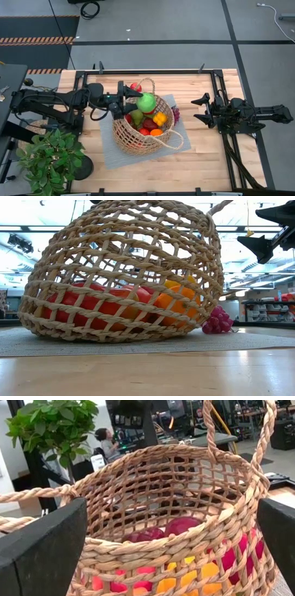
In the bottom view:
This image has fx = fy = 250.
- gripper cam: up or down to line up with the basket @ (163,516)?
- Down
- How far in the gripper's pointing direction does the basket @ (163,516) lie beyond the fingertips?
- 32.1 cm
